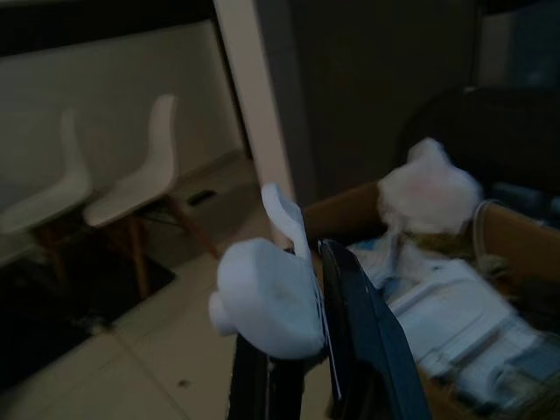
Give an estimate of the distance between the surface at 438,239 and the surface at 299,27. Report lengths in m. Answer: 0.735 m
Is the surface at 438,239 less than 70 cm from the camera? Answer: yes
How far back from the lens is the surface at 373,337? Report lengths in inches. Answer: 2.7 in
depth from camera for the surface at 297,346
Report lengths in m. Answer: 0.067 m
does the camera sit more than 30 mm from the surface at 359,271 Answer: yes
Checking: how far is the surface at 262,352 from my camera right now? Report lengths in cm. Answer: 7.0 cm
